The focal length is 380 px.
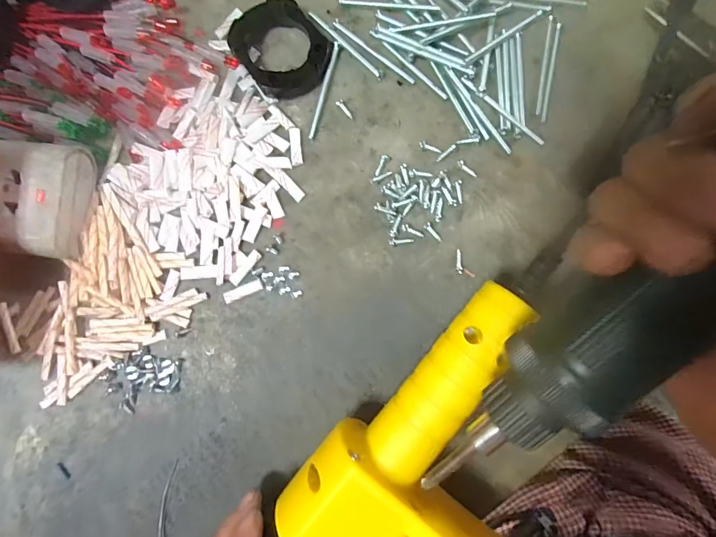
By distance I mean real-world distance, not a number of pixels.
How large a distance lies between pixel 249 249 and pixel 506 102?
177 millimetres

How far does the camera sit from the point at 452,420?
0.171 m

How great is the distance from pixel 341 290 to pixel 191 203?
10.2cm

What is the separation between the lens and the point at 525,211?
8.74 inches

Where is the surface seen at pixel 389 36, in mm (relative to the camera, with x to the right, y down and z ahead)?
(19, -139, 224)

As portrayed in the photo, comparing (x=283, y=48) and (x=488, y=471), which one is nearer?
(x=488, y=471)

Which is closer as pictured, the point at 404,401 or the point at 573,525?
the point at 404,401

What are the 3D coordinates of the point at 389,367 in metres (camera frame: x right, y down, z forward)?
(0.018, 0.056, 0.217)

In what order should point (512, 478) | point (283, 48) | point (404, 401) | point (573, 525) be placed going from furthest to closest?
point (573, 525) → point (283, 48) → point (512, 478) → point (404, 401)

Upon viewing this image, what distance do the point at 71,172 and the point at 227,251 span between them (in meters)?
0.095

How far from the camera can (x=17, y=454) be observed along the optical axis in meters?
0.221

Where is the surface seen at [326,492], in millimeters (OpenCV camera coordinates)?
(-14, 97, 166)

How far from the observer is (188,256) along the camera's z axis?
0.742ft

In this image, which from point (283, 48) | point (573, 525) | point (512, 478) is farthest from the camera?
point (573, 525)

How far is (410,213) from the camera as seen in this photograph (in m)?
0.226

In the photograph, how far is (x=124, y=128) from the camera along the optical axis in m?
0.227

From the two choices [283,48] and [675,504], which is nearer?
[283,48]

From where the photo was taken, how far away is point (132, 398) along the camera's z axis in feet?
0.722

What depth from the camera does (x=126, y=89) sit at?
222 millimetres

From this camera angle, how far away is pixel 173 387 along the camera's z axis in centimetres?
22.1

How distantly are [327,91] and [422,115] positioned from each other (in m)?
0.061

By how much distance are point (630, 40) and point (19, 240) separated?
0.369 m

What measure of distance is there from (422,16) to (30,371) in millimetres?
314
